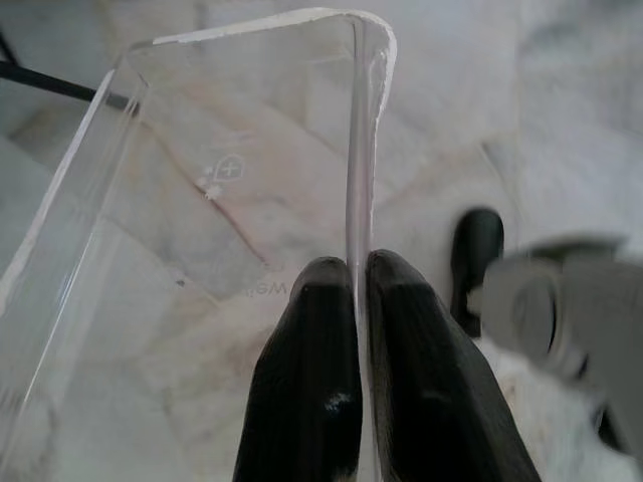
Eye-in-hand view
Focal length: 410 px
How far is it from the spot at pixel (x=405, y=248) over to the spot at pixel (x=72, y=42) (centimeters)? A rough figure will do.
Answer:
83 centimetres
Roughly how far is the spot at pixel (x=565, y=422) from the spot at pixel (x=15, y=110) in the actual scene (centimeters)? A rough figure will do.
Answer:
120 centimetres
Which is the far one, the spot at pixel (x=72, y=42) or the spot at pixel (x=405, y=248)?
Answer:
the spot at pixel (x=72, y=42)
